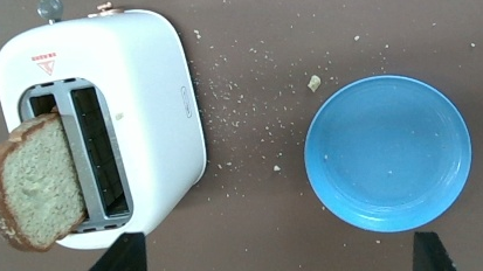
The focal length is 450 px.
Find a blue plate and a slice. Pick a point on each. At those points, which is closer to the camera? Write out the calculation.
Blue plate: pixel (388, 152), depth ≈ 55.9 cm
Slice: pixel (32, 194), depth ≈ 38.4 cm
Depths: 38.4 < 55.9
Answer: slice
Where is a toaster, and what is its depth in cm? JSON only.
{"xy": [110, 68], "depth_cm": 40.6}
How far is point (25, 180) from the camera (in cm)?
37.9
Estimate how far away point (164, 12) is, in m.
0.56
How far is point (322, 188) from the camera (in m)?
0.56
